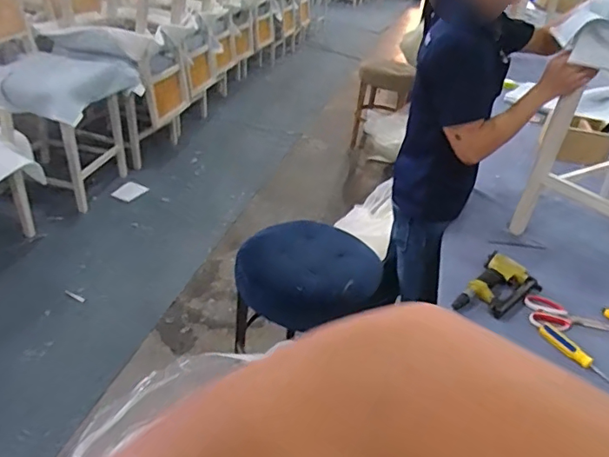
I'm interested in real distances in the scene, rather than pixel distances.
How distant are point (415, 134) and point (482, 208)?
325 mm

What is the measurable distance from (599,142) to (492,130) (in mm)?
1017

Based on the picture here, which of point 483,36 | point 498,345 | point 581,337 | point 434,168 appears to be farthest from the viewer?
point 434,168

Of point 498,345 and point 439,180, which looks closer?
point 498,345

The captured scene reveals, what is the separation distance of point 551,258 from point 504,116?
0.418 m

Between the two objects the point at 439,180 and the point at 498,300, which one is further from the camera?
the point at 439,180

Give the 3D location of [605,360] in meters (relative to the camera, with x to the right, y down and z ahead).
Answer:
(0.638, 0.281, 1.053)

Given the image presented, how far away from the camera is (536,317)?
1.131 metres

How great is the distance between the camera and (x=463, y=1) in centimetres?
119.5

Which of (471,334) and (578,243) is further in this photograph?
(578,243)

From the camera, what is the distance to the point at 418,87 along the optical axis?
1.380 meters

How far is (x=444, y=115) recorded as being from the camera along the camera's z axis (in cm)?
137.0

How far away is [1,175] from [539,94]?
207.9cm

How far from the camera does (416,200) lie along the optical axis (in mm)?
1520

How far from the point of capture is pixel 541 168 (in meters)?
1.382

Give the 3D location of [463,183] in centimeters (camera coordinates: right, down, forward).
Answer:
(48.0, -13.5, 151.1)

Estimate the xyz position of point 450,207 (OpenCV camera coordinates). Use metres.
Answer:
(0.439, -0.064, 1.505)

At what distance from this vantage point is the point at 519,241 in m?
1.451

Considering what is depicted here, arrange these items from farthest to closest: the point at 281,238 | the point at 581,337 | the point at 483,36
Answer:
1. the point at 281,238
2. the point at 483,36
3. the point at 581,337

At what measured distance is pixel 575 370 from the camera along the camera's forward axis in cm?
103.0

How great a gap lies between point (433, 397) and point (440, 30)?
1.238 m

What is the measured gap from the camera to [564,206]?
164.3 cm

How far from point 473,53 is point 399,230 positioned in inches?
22.91
